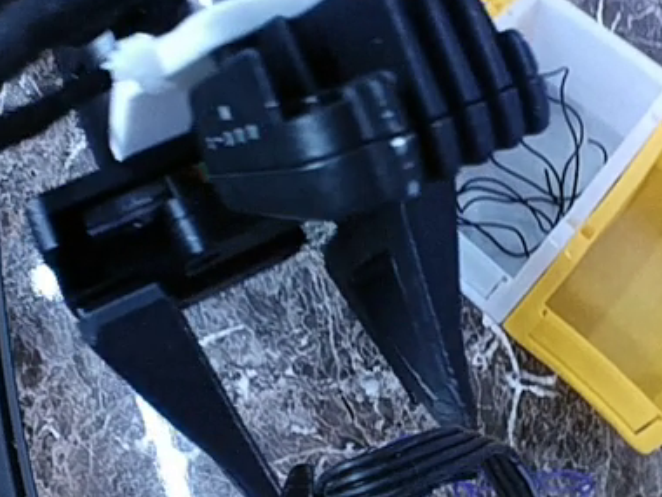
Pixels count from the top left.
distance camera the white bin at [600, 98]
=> around 37.5cm
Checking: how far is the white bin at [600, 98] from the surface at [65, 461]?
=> around 44.4cm
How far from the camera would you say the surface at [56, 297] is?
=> around 40.5cm
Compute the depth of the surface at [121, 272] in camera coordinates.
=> around 13.5cm
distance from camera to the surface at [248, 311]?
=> around 38.7cm
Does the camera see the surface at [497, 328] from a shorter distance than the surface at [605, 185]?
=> no
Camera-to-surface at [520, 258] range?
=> around 37.3cm
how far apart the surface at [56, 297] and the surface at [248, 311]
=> around 14.7cm
